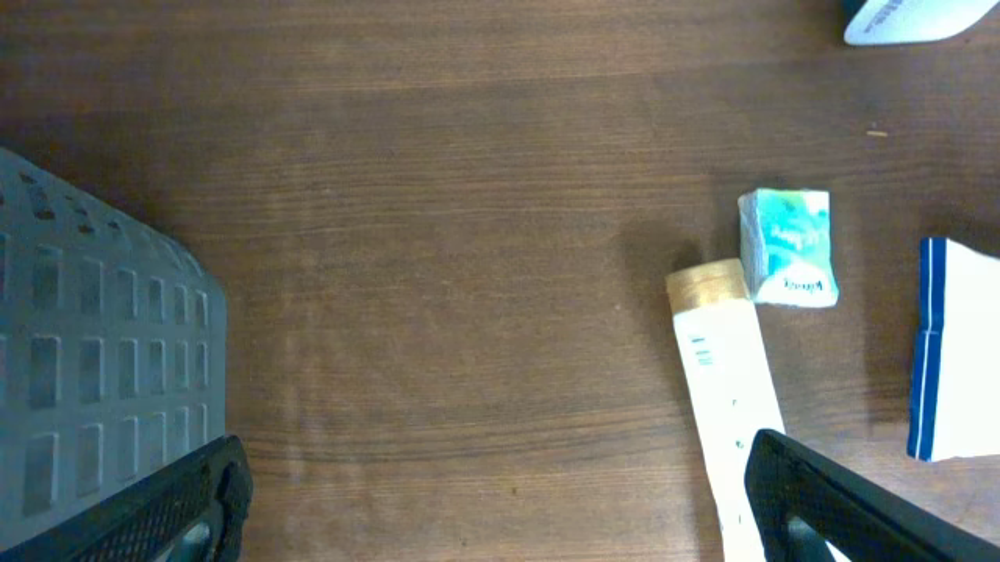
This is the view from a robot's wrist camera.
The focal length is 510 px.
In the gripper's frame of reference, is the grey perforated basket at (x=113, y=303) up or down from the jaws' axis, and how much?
It's 1.3 inches down.
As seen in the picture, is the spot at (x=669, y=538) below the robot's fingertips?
Yes.
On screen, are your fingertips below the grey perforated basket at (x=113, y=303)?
Yes.
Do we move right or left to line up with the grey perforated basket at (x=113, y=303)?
Going by the photo, left.
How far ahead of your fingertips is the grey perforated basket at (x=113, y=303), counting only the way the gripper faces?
Close to 4.9 inches.
